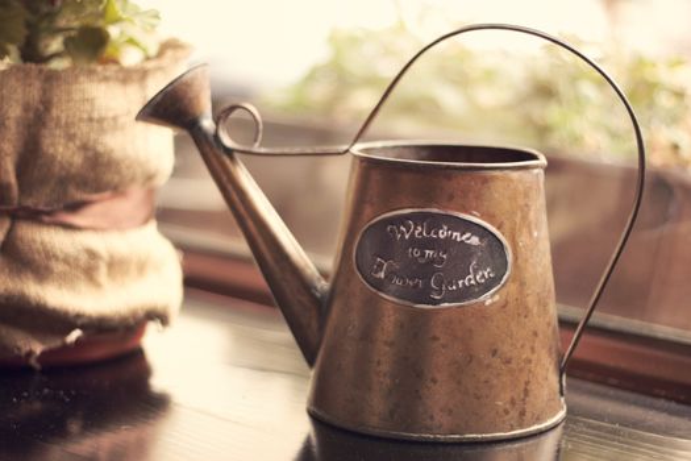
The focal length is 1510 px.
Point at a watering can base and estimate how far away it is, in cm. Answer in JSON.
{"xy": [444, 436], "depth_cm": 77.7}
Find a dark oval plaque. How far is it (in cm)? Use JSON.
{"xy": [432, 257], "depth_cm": 77.3}
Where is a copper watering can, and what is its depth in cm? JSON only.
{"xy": [415, 273], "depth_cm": 77.5}
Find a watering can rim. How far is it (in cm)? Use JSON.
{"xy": [438, 163], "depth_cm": 77.0}
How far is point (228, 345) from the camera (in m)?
0.955
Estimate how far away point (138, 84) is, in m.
0.869
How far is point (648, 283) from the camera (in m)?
0.951
